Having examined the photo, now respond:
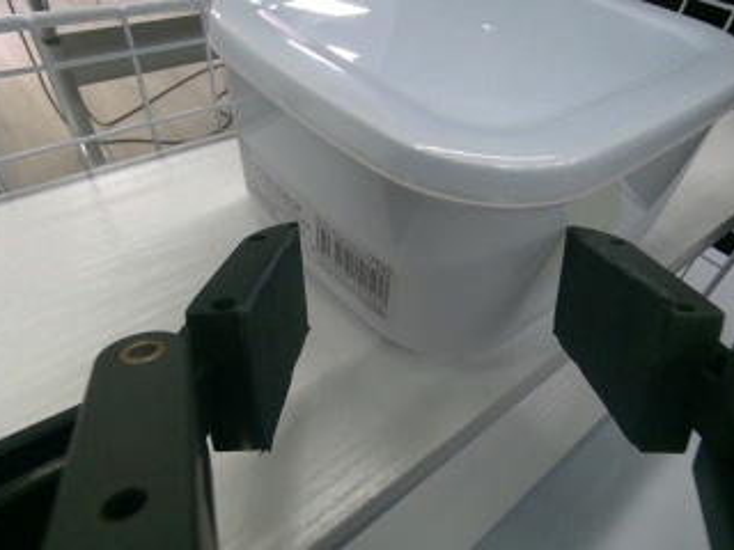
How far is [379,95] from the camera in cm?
9.0

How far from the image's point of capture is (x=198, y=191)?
0.597 feet

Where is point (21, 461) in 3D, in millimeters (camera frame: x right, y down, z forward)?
(-44, 24, 67)

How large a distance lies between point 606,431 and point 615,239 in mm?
294

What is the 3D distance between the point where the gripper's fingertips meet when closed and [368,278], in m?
0.022

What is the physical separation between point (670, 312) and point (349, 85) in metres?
0.067

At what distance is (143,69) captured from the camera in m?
1.492

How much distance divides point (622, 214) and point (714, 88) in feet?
0.121

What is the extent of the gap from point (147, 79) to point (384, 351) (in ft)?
7.171

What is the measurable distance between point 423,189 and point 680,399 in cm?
5.3

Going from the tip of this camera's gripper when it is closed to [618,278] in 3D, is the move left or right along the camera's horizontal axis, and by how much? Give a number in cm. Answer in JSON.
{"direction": "right", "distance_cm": 2.6}

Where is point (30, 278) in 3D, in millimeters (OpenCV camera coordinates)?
(-96, 1, 149)

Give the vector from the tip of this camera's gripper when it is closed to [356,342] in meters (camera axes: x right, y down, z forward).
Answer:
(-0.020, 0.016, 0.022)

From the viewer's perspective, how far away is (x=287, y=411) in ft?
0.387

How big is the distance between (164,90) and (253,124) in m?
2.082

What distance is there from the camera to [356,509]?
0.341ft

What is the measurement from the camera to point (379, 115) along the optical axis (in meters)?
0.086

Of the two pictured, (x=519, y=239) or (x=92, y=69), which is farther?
(x=92, y=69)

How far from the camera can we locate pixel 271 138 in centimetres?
13.4

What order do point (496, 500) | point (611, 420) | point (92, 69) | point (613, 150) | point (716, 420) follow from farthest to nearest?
1. point (92, 69)
2. point (611, 420)
3. point (496, 500)
4. point (613, 150)
5. point (716, 420)

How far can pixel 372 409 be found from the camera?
11.9 centimetres

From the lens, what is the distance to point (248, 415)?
7.9 cm

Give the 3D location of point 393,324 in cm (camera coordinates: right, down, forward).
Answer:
(0.7, 1.2, 12.6)

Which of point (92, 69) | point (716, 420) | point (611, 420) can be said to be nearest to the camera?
point (716, 420)

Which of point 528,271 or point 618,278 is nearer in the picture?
point 618,278

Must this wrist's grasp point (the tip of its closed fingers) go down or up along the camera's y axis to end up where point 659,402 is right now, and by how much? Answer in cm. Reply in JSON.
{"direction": "down", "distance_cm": 1.8}

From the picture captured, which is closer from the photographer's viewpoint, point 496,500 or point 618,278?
point 618,278
